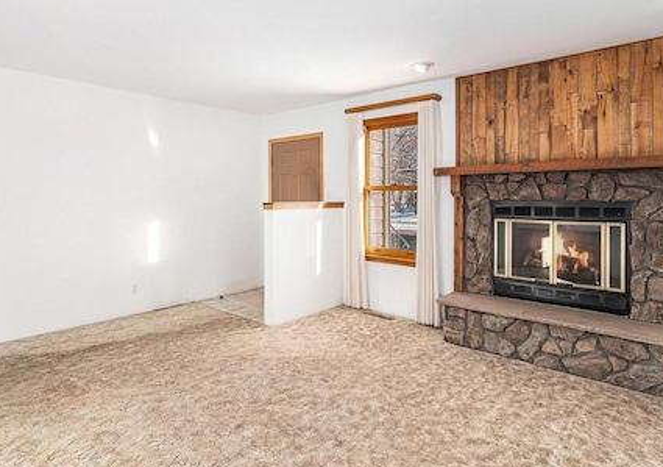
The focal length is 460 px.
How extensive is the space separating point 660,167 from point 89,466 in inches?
166

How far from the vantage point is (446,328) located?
169 inches

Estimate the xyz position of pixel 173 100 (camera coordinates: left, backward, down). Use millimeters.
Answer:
(1942, -5567, -1616)

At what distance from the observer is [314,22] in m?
3.25

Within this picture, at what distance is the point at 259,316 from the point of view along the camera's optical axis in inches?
203

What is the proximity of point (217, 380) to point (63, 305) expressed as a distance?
2.28m

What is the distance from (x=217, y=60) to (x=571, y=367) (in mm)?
3789

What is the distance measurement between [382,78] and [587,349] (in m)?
3.03

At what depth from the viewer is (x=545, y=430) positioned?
2720 millimetres

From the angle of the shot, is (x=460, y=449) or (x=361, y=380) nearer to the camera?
(x=460, y=449)

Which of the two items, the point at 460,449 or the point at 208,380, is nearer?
the point at 460,449

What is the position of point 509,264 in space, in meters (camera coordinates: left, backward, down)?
(-1.63, -4.44, 0.30)

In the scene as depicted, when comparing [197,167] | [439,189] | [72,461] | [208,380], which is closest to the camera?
[72,461]

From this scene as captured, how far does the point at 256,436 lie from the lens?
99.0 inches

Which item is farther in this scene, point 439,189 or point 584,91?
point 439,189

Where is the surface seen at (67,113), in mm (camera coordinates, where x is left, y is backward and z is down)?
(2677, -4511, -1213)

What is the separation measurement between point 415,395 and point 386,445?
2.32 feet

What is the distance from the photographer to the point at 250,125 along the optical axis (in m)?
6.62

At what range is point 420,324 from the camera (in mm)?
4918

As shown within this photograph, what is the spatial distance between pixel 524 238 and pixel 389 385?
6.55 feet

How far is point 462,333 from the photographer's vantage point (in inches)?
165

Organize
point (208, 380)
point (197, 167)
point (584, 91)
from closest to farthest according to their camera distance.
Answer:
1. point (208, 380)
2. point (584, 91)
3. point (197, 167)

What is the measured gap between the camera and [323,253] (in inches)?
215
